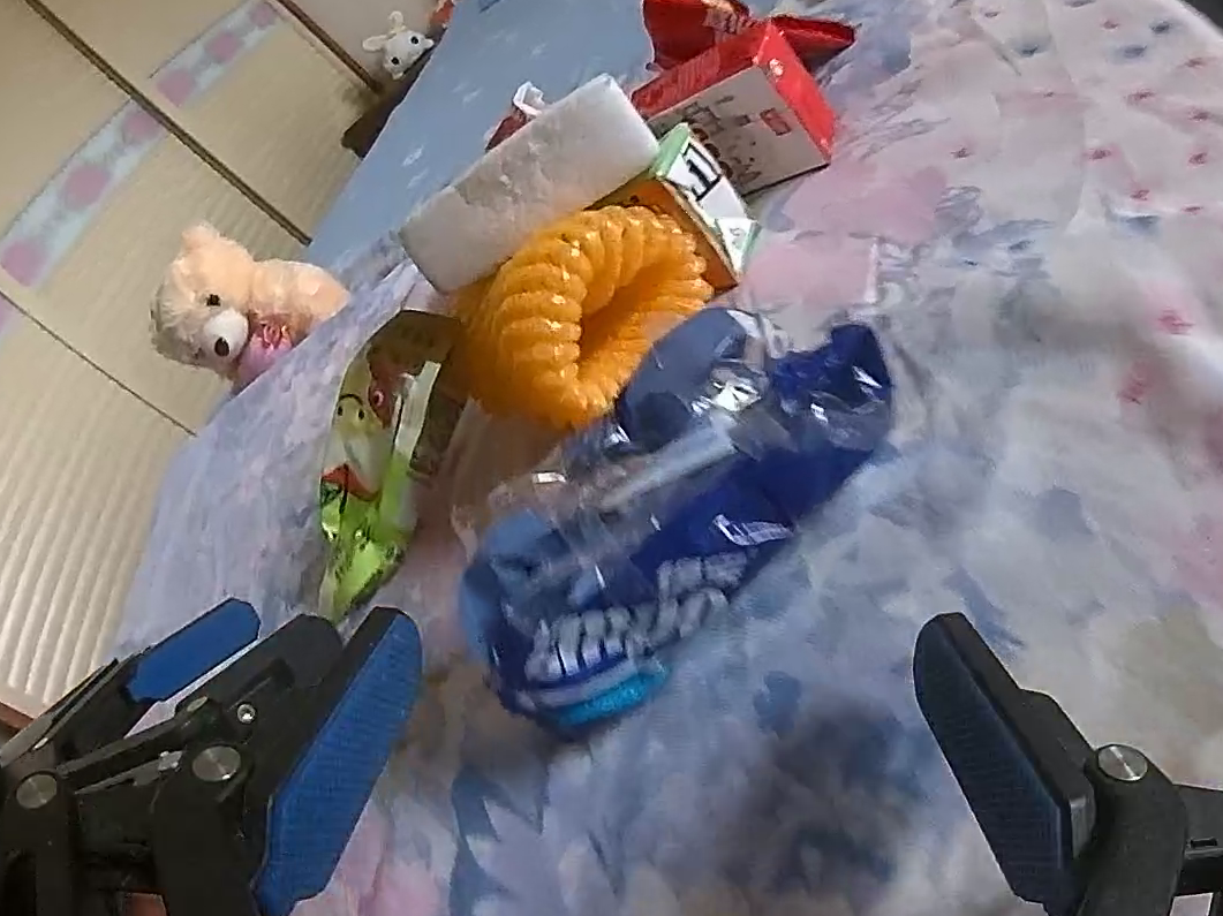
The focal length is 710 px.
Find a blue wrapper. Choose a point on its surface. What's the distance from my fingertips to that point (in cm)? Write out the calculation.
Where the fingertips would meet: at (667, 619), depth ≈ 12.9 cm
Blue wrapper: at (604, 557), depth ≈ 12.8 cm
Forward = object depth - fingertip depth = 12.8 - 12.9 = -0.1 cm
Right of the fingertips ≈ -1.2 cm
Down from the fingertips ≈ -1.2 cm
Straight-line distance = √(forward² + right² + down²) = √((-0.1)² + (-1.2)² + (-1.2)²) = 1.7 cm
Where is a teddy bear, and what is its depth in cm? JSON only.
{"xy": [227, 312], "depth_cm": 53.6}
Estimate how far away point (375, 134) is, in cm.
211.0
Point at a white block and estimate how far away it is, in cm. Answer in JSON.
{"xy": [586, 145], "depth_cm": 18.5}
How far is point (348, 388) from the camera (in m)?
0.243
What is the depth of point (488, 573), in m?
0.130
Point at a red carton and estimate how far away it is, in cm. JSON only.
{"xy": [746, 93], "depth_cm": 21.4}
